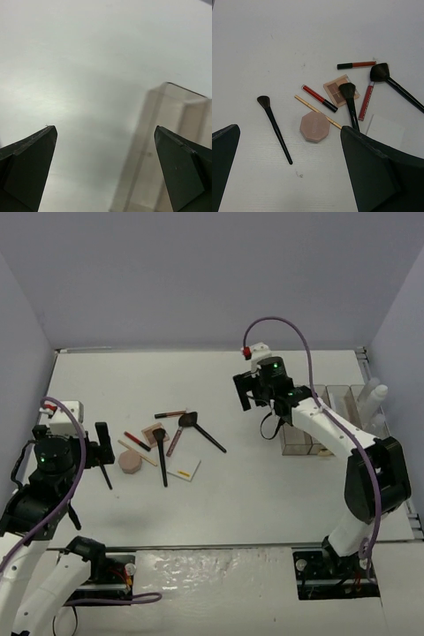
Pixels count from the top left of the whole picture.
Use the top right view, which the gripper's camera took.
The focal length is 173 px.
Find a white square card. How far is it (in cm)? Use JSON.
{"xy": [385, 130], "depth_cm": 39.4}
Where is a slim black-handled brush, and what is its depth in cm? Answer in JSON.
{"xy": [274, 129], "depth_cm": 39.3}
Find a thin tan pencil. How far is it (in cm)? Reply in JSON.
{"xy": [307, 104], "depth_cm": 41.5}
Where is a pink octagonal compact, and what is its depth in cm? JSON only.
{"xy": [314, 127], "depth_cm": 37.1}
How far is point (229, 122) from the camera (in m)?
0.407
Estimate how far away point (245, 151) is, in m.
0.384
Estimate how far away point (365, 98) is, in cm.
41.3
